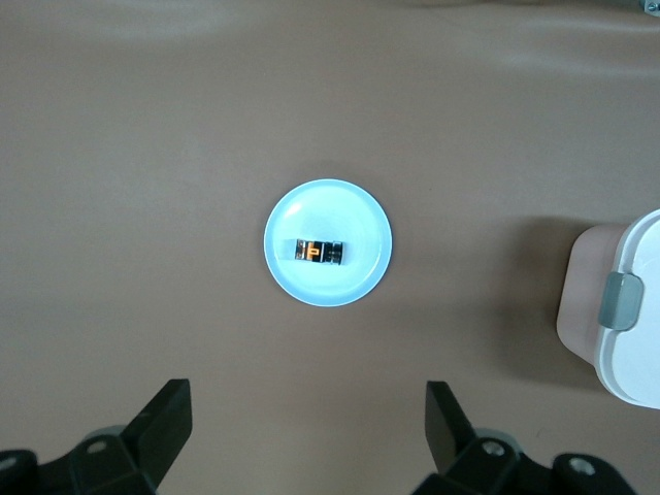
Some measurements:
Depth-wise, of the spot at pixel <400, 272> and the spot at pixel <635, 325>, the nearer is the spot at pixel <635, 325>.
Depth-wise, of the spot at pixel <114, 463> and the spot at pixel <120, 84>, the nearer is the spot at pixel <114, 463>.
Along the camera's viewing axis, the spot at pixel <180, 92> is 58.4 cm out.
By my estimate, the spot at pixel <206, 358> is 61.7 cm from the camera.
From the viewpoint of this photo, the spot at pixel <195, 376> is 61.9 cm away.
As the crow flies, the spot at pixel <195, 376> to the spot at pixel <400, 272> is 35.6 cm.
